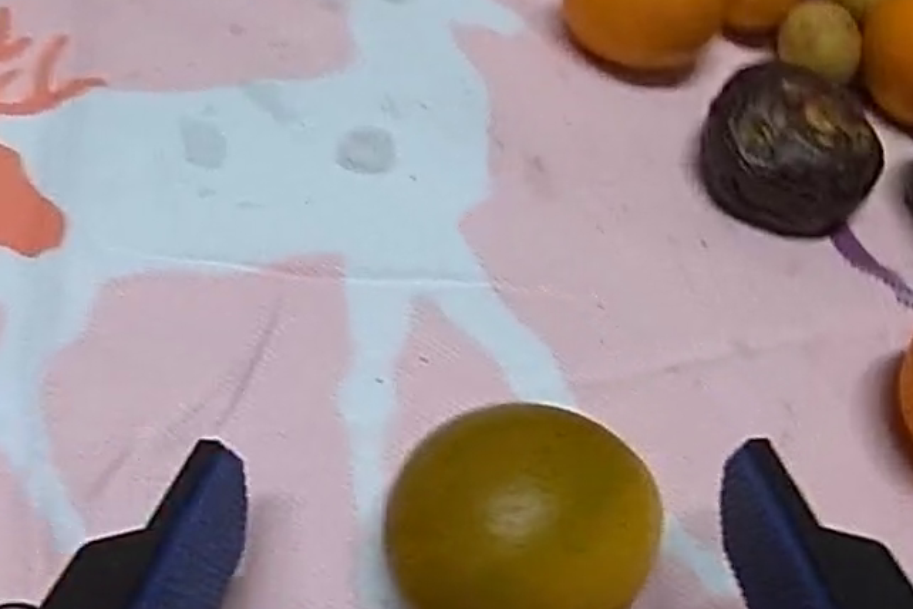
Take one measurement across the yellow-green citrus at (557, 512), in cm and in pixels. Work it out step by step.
Physical span ≈ 3.9 cm
Edges: (395, 589), (649, 470)
Span in the image = √((649 - 395)² + (589 - 470)²) = 280 px
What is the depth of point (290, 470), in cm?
14.0
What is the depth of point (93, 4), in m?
0.21
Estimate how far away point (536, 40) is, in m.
0.23
